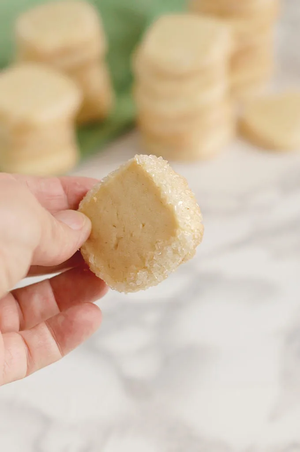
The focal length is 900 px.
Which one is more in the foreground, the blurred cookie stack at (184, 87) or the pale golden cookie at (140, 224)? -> The pale golden cookie
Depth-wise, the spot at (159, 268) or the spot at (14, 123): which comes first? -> The spot at (159, 268)
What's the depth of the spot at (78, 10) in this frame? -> Roughly 44.9 centimetres
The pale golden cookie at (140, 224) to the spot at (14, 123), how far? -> Roughly 12.6 centimetres
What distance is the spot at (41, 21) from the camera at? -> Roughly 44.3 centimetres
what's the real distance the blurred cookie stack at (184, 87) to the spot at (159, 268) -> Roughly 14.0 centimetres
